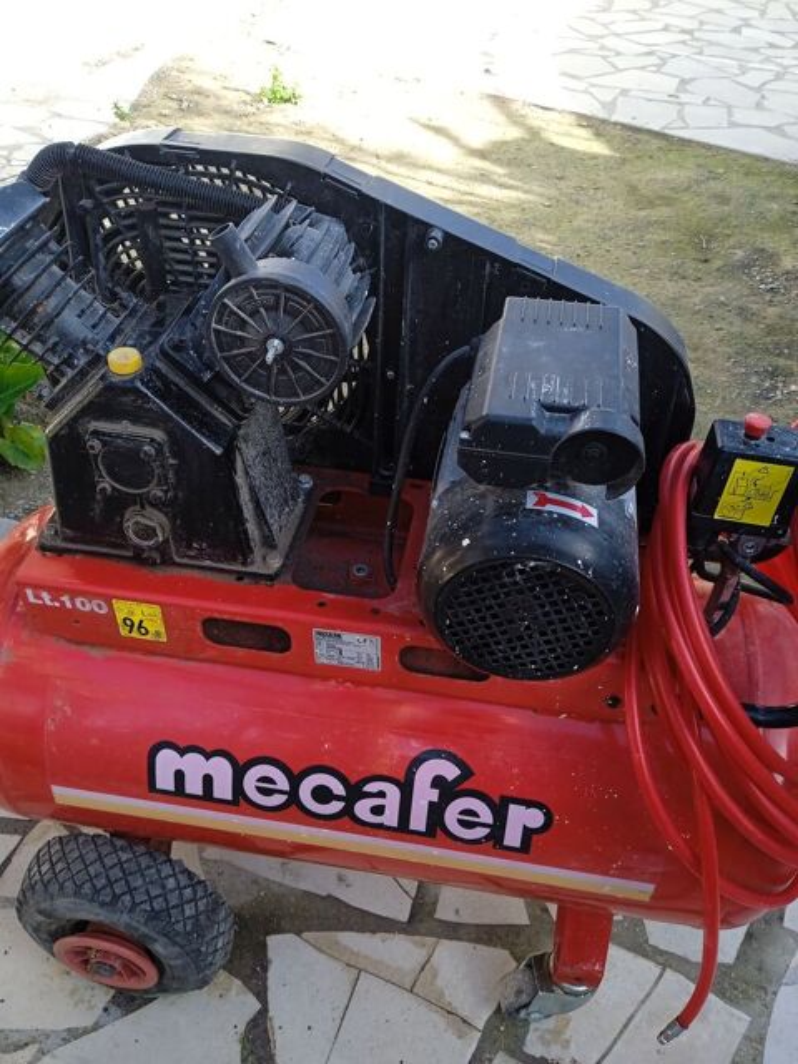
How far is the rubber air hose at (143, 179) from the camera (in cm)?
75.7
